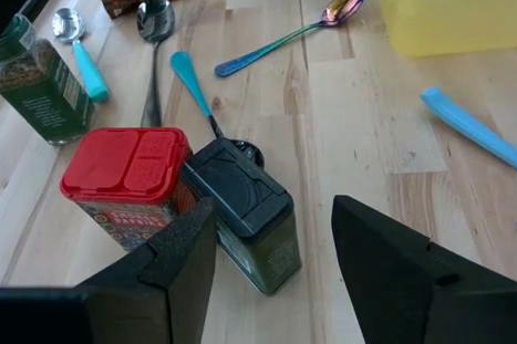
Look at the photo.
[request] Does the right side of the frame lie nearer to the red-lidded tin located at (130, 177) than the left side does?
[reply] no
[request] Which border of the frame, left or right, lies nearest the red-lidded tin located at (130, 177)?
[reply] left
